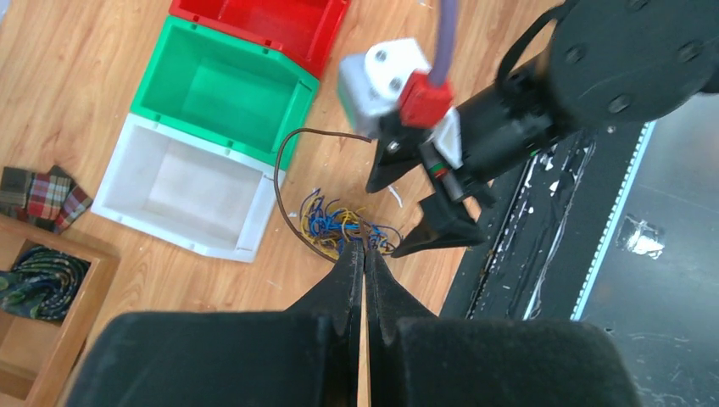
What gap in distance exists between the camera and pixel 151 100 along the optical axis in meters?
0.42

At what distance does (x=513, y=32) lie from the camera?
48.7cm

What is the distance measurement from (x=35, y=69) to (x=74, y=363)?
1.315 ft

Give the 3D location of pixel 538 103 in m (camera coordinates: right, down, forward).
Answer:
(0.103, -0.062, 0.216)

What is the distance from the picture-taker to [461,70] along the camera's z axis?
486mm

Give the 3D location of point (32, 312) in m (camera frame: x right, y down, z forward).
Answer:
(-0.374, 0.118, 0.406)

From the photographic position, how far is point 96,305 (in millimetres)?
465

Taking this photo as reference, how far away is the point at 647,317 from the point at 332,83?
50.8 cm

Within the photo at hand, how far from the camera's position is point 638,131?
0.47 metres

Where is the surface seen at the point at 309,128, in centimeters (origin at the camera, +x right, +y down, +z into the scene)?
(-7.4, -10.4, 48.2)

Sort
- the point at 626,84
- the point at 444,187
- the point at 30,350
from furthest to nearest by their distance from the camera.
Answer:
1. the point at 30,350
2. the point at 444,187
3. the point at 626,84

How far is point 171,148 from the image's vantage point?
0.49 meters

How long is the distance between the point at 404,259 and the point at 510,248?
0.456 ft

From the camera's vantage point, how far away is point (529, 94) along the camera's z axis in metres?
0.22

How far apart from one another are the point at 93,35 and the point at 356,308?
613mm

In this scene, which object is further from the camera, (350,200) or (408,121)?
(350,200)

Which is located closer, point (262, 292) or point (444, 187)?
point (444, 187)

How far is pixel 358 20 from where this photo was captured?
49.2cm

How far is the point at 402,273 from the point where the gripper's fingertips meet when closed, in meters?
0.34

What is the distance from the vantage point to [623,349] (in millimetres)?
462

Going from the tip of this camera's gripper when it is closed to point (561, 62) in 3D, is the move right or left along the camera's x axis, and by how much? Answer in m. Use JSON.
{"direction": "right", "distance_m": 0.086}

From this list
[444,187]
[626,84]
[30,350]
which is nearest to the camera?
[626,84]

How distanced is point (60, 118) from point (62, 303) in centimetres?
25.0

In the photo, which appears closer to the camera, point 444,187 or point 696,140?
point 444,187

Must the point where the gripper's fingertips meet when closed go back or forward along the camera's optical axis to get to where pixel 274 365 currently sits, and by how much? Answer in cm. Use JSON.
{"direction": "back", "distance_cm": 11.8}

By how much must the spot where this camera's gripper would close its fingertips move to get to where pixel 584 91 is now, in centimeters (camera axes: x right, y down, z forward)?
(9.5, -6.8, 0.7)

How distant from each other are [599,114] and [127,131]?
1.479 ft
